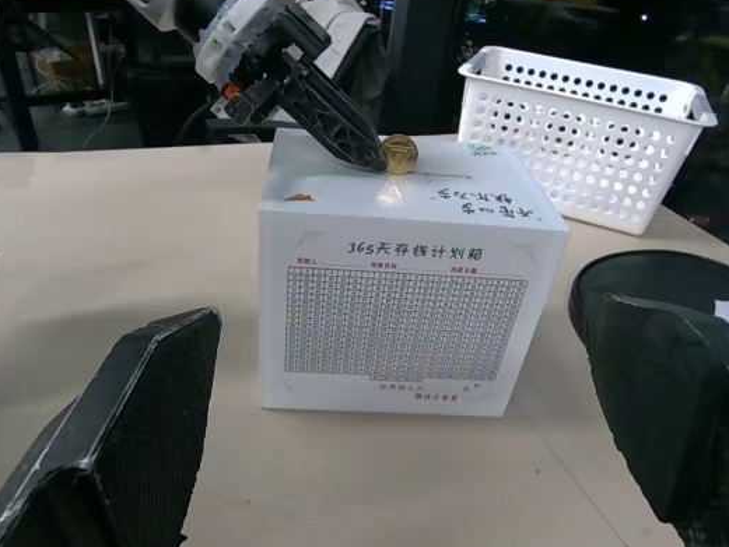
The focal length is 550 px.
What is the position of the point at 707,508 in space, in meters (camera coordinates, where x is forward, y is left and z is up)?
(0.069, -0.043, -0.030)

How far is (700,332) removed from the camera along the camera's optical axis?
0.073 meters

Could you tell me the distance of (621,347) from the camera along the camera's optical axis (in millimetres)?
87

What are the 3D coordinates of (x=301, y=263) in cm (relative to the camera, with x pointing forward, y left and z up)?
(29.3, 3.3, 0.5)

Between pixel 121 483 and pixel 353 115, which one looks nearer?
pixel 121 483

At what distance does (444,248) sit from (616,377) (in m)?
0.204

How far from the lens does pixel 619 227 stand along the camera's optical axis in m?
0.575

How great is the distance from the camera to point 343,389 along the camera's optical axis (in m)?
0.330

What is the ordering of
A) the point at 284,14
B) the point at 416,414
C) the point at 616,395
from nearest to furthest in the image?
the point at 616,395
the point at 284,14
the point at 416,414

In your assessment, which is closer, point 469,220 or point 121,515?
point 121,515

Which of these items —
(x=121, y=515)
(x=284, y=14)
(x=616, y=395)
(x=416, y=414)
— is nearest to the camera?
(x=121, y=515)

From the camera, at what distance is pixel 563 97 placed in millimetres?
568

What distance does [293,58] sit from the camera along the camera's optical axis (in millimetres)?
290

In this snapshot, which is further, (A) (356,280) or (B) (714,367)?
(A) (356,280)

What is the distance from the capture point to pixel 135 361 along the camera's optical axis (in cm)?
7.1

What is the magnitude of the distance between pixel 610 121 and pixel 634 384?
53.9 centimetres

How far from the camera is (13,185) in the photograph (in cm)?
54.8

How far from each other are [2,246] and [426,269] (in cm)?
38.1

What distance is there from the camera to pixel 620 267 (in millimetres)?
490

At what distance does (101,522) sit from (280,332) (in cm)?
25.3

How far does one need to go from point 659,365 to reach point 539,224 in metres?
0.222

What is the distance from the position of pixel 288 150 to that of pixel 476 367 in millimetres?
175

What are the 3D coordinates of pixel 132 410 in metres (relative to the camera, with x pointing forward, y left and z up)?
(0.065, 0.028, -0.017)
